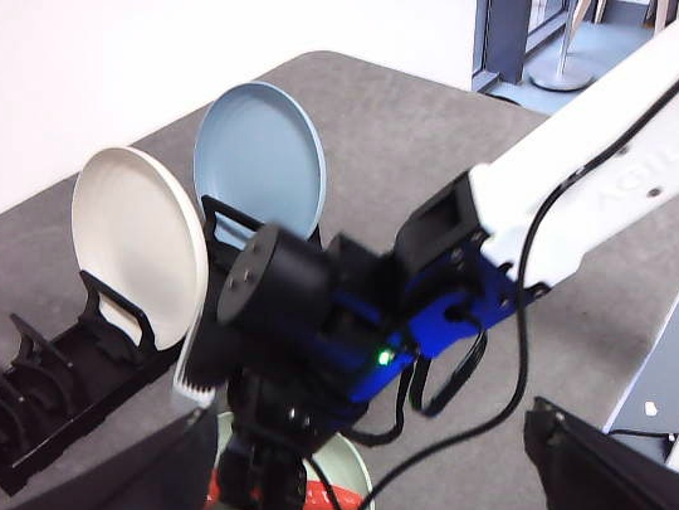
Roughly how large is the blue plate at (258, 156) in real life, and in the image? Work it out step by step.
Real span ≈ 14.3 cm
Edges: (245, 212), (287, 94)
Span in the image = √((287 − 245)² + (212 − 94)²) = 125 px
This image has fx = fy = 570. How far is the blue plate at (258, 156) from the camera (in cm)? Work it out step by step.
Distance = focal length × real span ÷ span in the image = 570 × 14.3 ÷ 125 = 65.2 cm
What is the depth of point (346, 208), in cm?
75.5
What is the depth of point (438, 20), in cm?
140.6
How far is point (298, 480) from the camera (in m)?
0.362
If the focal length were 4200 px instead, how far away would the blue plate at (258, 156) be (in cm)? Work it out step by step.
Distance = focal length × real span ÷ span in the image = 4200 × 14.3 ÷ 125 = 480.5 cm
